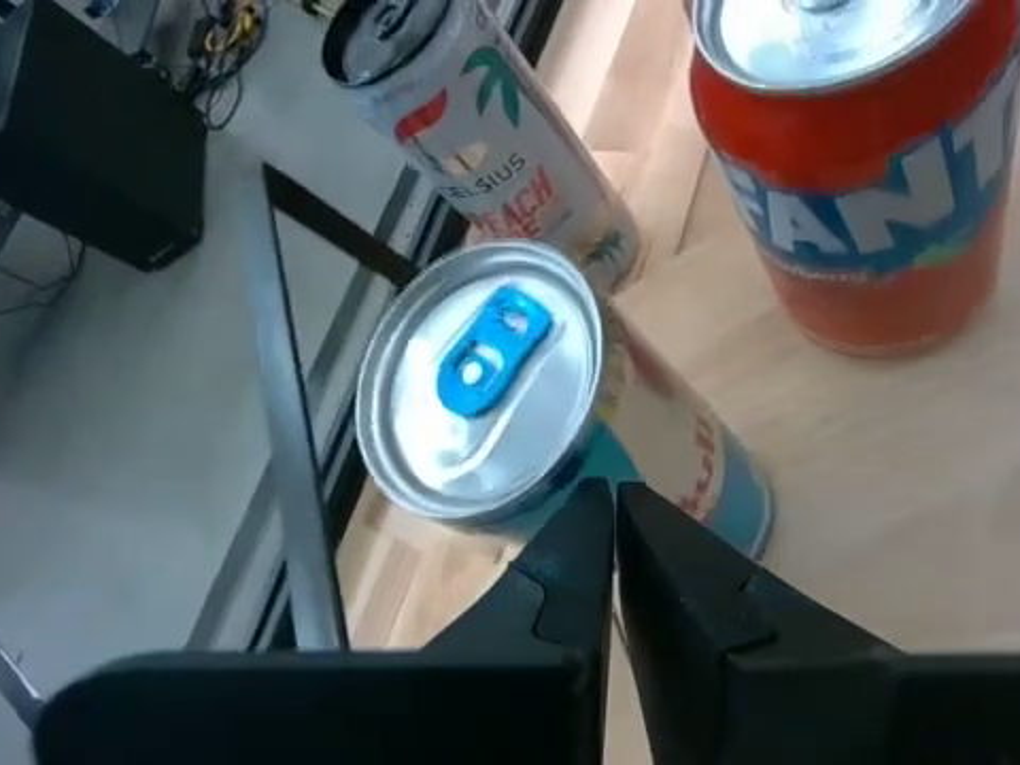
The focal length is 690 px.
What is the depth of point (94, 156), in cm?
188.7
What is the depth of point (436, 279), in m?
0.13
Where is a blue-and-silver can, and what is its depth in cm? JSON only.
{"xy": [523, 400], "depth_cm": 11.3}
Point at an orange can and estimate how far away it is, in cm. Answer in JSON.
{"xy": [857, 92], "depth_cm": 12.1}
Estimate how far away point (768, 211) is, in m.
0.16
